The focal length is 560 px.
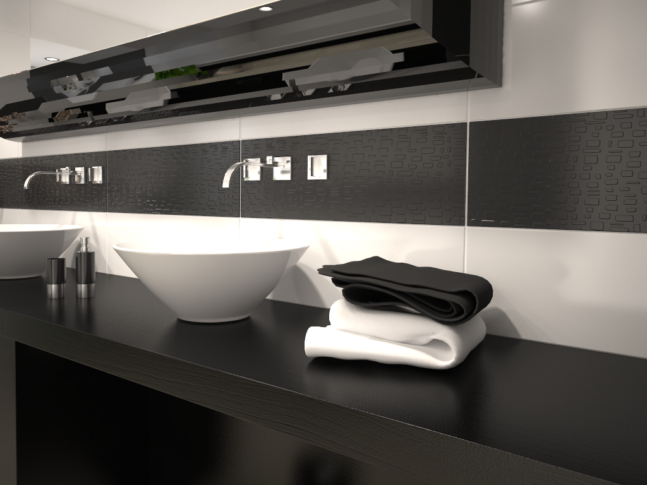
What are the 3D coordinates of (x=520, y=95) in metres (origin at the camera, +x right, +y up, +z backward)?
(0.49, 0.32, -1.40)

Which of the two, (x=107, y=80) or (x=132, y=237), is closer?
(x=107, y=80)

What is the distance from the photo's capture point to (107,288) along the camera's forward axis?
212 cm

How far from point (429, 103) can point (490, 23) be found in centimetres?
27

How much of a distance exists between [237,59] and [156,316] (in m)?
0.80

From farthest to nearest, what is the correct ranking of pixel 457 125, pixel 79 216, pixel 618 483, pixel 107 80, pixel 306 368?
pixel 79 216, pixel 107 80, pixel 457 125, pixel 306 368, pixel 618 483

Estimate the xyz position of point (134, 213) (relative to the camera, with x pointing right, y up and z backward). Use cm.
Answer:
(-81, 4, -241)

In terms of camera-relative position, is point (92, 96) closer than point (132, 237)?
Yes

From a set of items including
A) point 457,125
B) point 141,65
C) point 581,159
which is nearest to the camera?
point 581,159

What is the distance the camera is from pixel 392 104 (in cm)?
162

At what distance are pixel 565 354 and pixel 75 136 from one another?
92.5 inches

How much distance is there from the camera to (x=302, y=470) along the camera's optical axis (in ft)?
5.33

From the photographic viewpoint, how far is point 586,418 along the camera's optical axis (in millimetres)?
898

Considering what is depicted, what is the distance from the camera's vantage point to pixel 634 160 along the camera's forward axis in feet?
4.10

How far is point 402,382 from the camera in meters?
1.07

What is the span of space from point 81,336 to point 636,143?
1416 millimetres

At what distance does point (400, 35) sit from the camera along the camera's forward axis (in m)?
1.35

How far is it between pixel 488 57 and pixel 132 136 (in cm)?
160

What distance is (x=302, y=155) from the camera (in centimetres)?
183

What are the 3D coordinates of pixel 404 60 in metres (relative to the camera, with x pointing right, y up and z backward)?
(0.20, 0.40, -1.39)

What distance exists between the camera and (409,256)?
1.60m

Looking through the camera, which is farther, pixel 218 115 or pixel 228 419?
pixel 218 115

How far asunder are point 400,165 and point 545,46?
0.48m
